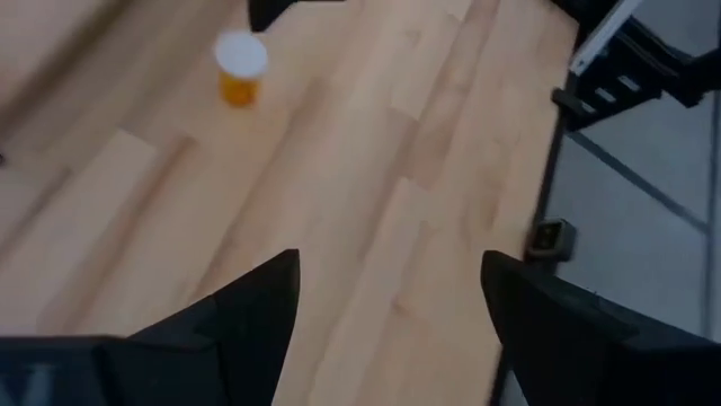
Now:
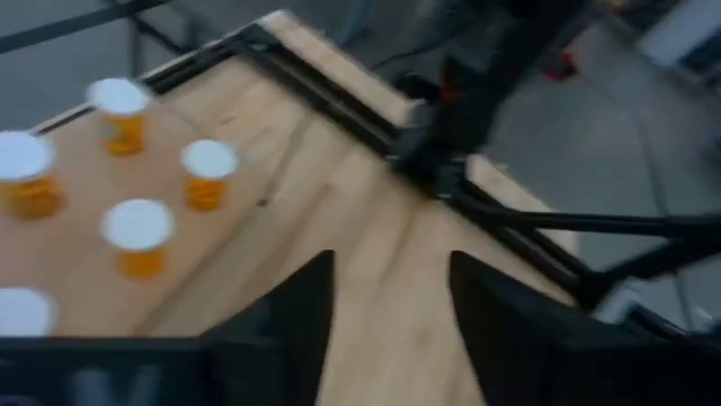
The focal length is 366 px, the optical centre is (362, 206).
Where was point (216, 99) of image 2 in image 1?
out of view
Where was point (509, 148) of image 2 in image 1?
out of view
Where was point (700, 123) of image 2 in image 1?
out of view
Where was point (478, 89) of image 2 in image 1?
moved
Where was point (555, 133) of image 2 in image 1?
out of view
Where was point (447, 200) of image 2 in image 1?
out of view
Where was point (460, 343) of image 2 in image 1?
[451, 45]
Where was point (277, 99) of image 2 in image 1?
out of view
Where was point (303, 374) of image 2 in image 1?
on the gripper
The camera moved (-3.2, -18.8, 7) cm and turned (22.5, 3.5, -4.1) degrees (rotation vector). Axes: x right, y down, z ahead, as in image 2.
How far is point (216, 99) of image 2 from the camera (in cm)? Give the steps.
Same point in image 1: out of view, so can't triangulate
Depth ≈ 52.7 cm
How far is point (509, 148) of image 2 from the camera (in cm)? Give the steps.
Same point in image 1: out of view, so can't triangulate
Depth ≈ 245.7 cm
